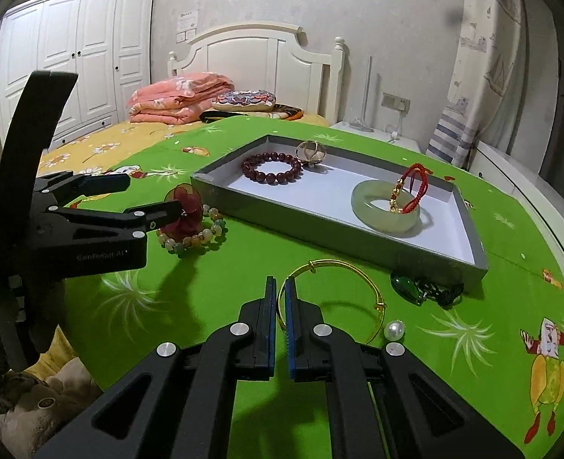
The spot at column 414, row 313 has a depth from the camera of 14 cm.
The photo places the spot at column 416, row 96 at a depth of 104 cm.
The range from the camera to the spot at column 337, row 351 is 7 cm.
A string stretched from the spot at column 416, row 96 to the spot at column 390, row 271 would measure 139 cm.
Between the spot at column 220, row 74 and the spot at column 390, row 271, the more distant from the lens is the spot at column 220, row 74.
